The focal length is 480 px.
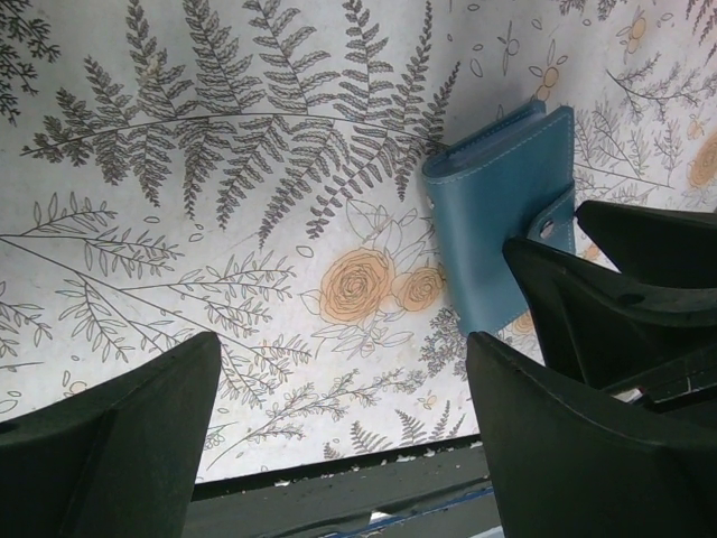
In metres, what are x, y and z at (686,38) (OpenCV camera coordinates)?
(0.181, -0.127, 0.267)

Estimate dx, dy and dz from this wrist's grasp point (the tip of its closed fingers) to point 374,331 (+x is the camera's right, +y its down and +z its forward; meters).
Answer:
(0.013, 0.012, 0.098)

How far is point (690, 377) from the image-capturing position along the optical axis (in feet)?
0.469

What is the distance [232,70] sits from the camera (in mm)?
155

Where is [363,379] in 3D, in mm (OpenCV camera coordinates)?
(3, 60, 260)

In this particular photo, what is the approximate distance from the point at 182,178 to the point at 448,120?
11.4cm

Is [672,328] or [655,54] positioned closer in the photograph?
[672,328]

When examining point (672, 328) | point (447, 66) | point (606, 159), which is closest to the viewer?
point (672, 328)

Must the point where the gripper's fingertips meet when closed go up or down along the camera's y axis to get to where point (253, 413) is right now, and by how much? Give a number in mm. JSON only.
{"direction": "down", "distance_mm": 49}

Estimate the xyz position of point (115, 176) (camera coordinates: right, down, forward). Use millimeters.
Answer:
(-77, -29, 152)

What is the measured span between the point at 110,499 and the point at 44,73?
0.115m

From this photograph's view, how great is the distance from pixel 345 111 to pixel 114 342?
12.2cm

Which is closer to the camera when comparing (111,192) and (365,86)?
(111,192)

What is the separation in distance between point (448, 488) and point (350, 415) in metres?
0.154

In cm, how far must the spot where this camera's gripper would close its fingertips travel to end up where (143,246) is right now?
7.8

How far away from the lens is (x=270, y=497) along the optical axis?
265mm

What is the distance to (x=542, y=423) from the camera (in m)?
0.091

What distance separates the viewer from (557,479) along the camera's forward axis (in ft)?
0.278

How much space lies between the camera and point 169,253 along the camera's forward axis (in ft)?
0.566

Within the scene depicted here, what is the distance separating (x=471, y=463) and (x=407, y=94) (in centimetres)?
29.0

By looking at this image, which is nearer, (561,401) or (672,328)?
(561,401)

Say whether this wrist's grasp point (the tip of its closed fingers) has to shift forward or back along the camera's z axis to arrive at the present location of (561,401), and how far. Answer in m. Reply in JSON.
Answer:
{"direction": "back", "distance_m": 0.062}

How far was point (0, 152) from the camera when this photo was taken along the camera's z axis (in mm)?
134

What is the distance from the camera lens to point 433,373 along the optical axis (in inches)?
11.45

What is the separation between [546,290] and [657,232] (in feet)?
0.181

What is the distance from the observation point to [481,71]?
0.206 m

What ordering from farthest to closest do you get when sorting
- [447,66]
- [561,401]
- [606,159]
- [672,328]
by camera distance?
[606,159] → [447,66] → [672,328] → [561,401]
